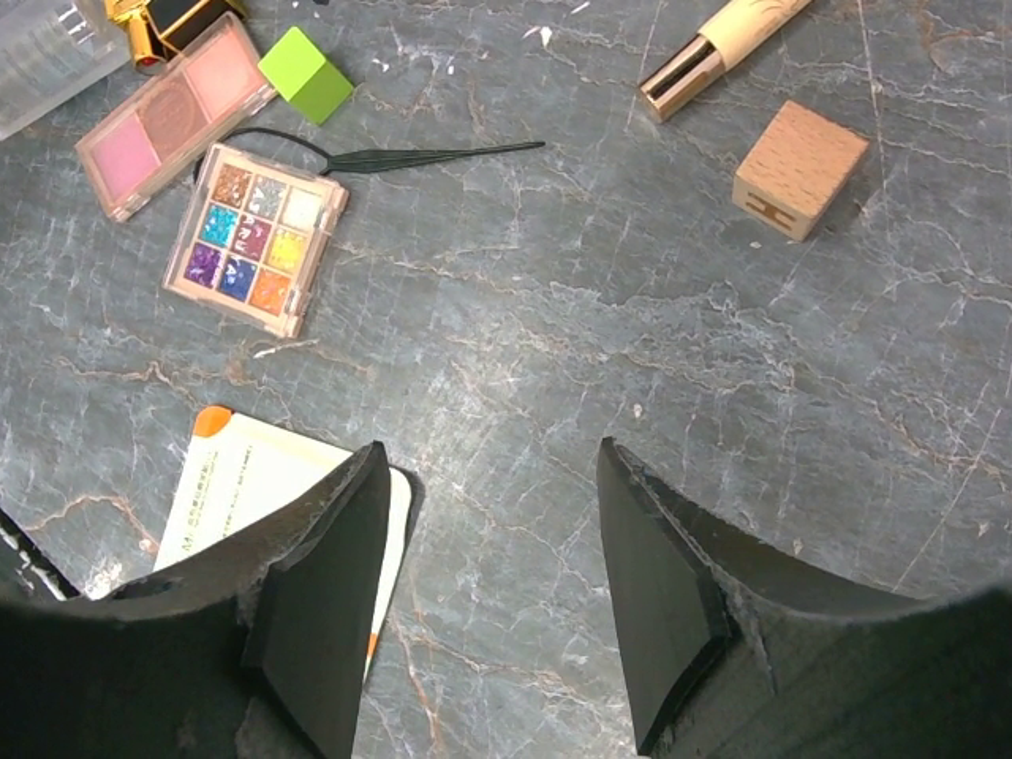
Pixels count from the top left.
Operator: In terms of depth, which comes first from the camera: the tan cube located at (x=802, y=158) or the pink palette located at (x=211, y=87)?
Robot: The tan cube.
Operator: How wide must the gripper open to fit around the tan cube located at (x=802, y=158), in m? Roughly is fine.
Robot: 0.03 m.
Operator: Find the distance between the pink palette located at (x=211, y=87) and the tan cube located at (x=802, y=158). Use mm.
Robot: 261 mm.
